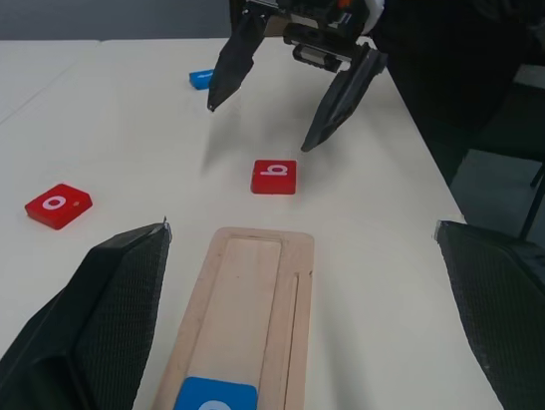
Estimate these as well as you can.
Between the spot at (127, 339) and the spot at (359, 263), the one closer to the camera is the spot at (127, 339).
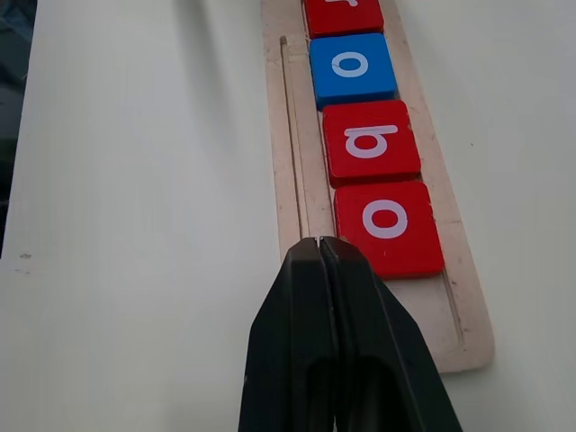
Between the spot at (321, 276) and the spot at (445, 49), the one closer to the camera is the spot at (321, 276).
